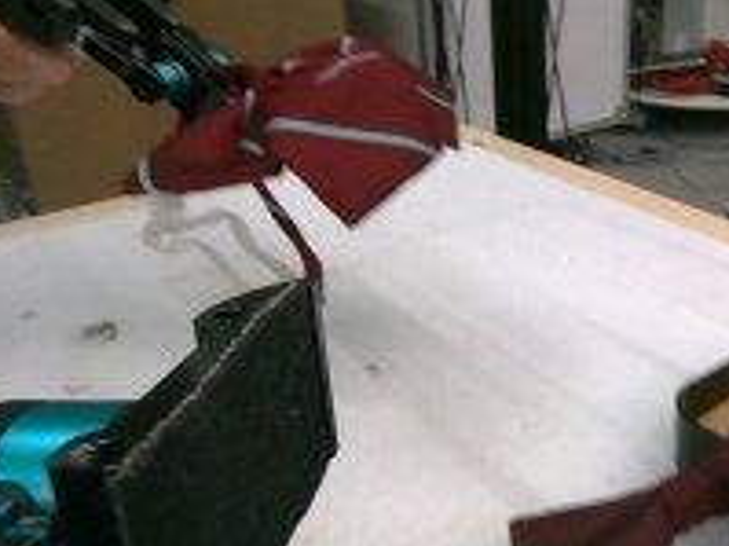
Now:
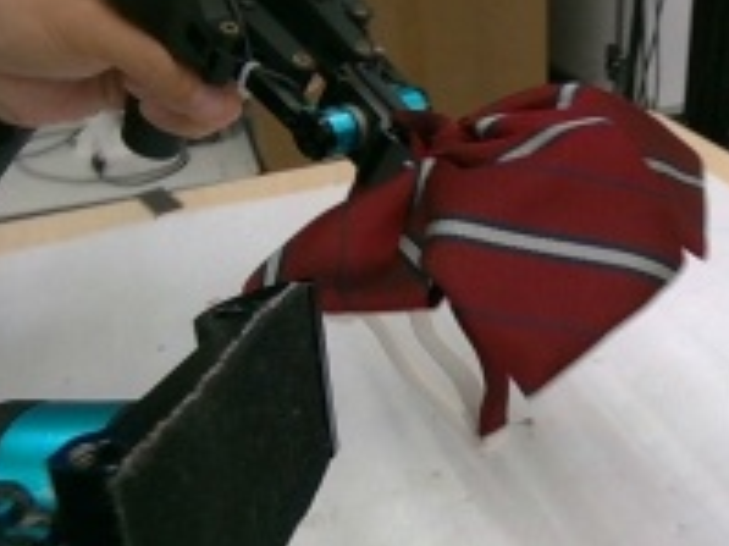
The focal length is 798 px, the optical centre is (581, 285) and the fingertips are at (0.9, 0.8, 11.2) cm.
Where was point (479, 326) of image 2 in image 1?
[313, 181]
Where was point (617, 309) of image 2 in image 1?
[403, 172]
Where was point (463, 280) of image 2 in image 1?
[296, 155]
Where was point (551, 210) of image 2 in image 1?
[349, 111]
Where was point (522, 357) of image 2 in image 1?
[344, 198]
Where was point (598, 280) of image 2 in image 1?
[388, 155]
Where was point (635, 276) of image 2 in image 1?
[412, 153]
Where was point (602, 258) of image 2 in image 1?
[388, 141]
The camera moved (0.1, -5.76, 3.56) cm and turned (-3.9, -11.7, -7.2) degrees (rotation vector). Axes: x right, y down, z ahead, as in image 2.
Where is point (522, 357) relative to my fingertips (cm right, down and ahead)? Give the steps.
In image 1: (344, 198)
Lens distortion: small
Without the rotation = (344, 198) rotated by (3.9, 11.7, 7.2) degrees = (527, 128)
Disparity in y = 128 - 357 = -229 px
Pixels from centre = 128 - 285 = -157 px
Depth = (focal length · move down - pixels from centre · move ahead) / disparity = (798 · (-5.76) - (-157) · 3.56) / (-229) = (-4596.48 - (-558.92)) / (-229) = -4037.56 / (-229) = 17.6 cm
Right of the camera = (x - centre x) · depth / focal length = (522 - 581) · 17.6 / 798 = -1.3 cm
Down from the camera = (y - centre y) · depth / focal length = (357 - 285) · 17.6 / 798 = 1.6 cm
From the fingertips = (right, down, depth) - fingertips = (-1.3, 1.6, 17.6) - (0.9, 0.8, 11.2) = (-2.2, 0.8, 6.4) cm
Between the fingers? no
